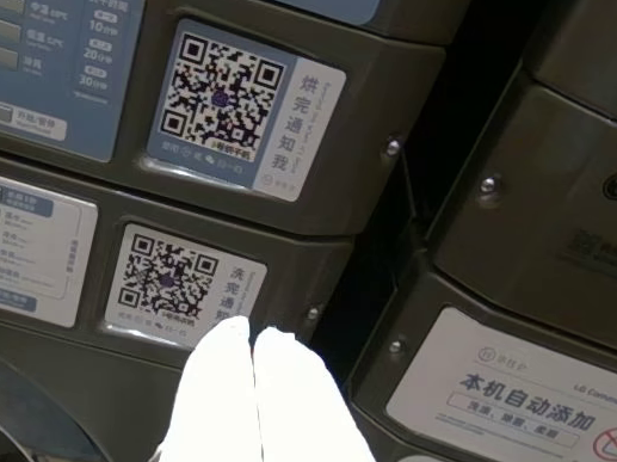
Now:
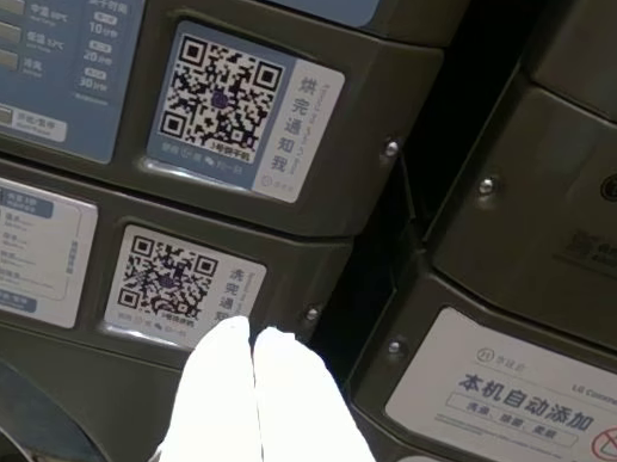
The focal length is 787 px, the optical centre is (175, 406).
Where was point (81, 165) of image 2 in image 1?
[82, 164]
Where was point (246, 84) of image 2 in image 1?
[247, 82]
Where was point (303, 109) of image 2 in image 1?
[304, 107]
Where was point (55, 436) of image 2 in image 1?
[55, 435]
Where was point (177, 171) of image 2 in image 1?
[177, 170]
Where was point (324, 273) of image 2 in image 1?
[324, 273]
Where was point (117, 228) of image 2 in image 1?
[117, 227]
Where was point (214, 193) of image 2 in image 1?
[215, 192]
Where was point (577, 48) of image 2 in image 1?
[579, 46]
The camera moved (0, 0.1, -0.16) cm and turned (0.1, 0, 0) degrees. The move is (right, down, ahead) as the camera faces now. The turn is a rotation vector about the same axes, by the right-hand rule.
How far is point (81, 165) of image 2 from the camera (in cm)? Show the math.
Same point in image 1: (82, 164)
Lens distortion: small
With the camera's turn undone = (82, 164) rotated by (-0.1, 0, 0) degrees = (82, 166)
Parallax in x = 82 − 81 = 1 px, too small to triangulate
Depth ≈ 50.1 cm
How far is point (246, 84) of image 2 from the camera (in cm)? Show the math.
Same point in image 1: (247, 82)
Lens distortion: small
With the camera's turn undone = (247, 82) rotated by (-0.1, 0, 0) degrees = (247, 84)
Parallax in x = 247 − 246 = 1 px, too small to triangulate
Depth ≈ 45.9 cm
